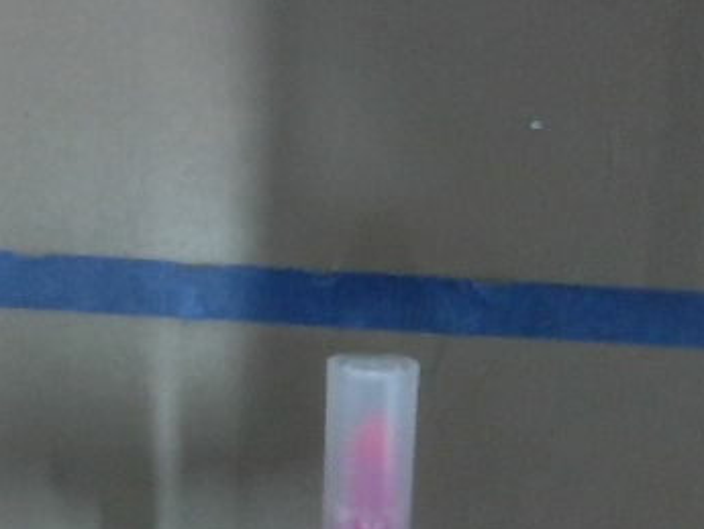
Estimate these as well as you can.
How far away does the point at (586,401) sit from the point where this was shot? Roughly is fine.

It's 168mm away.

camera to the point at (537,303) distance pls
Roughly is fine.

Looks like 166mm.

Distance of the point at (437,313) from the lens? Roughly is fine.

165mm, roughly.

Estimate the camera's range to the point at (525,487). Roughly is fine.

About 170mm from the camera.

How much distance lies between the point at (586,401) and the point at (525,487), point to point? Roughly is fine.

Around 19mm.

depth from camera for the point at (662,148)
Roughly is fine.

Looks like 164mm.

